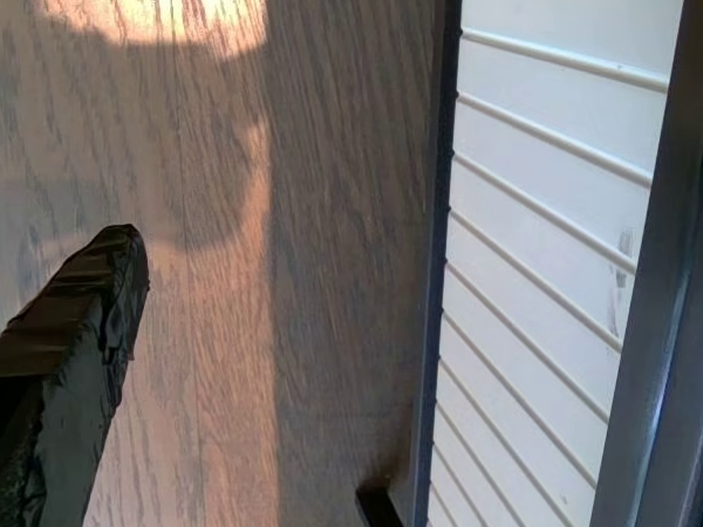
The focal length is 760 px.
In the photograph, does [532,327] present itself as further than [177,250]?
No

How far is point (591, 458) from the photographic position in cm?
20.2

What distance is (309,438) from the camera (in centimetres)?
45.0

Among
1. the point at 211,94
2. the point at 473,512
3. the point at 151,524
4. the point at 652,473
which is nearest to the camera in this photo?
the point at 652,473

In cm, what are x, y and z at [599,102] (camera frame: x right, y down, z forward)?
(6.2, -4.0, 18.9)

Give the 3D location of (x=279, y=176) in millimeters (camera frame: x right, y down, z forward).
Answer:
(-37, -44, 386)

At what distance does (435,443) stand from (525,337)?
0.106 metres

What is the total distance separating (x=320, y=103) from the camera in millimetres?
378

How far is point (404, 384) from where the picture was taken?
45.5 cm

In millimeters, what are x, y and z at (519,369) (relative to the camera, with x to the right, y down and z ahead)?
(54, 35, 243)

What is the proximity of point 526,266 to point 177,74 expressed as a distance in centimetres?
20.1

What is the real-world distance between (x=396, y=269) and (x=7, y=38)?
0.221m

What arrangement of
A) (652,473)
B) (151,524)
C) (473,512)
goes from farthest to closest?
(151,524), (473,512), (652,473)

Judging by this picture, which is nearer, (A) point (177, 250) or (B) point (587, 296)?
(B) point (587, 296)

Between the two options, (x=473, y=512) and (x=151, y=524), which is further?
(x=151, y=524)

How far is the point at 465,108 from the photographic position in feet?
0.882

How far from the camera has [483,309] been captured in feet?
0.875

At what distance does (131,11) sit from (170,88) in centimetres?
3.7

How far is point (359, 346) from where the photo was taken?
436 mm

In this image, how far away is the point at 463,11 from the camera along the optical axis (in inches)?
10.37

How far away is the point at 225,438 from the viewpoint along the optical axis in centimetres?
43.4

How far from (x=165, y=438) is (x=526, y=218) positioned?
10.74 inches

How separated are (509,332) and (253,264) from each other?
18.4 centimetres
